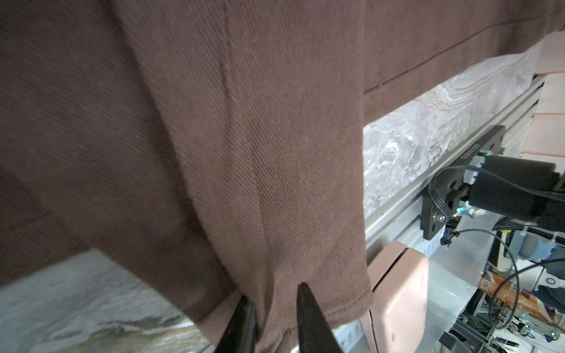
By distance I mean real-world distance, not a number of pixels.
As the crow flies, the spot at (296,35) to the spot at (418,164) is 17.5cm.
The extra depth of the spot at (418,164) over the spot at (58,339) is 11.5cm.
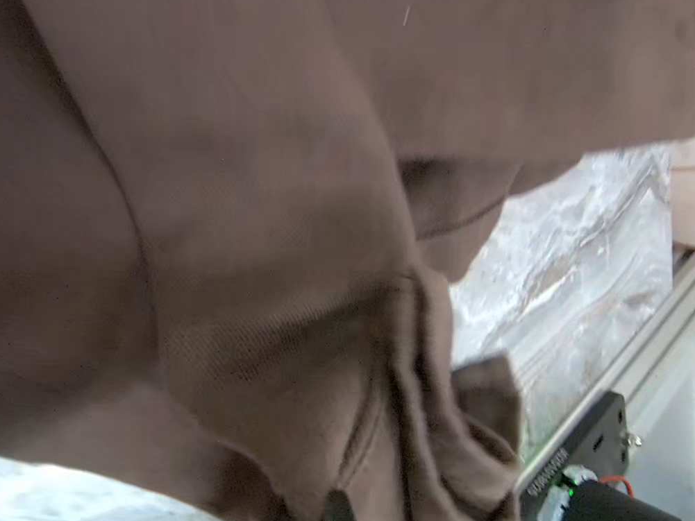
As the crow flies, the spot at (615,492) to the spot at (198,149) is 31.8cm.
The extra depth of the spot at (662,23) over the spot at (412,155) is 3.8cm.
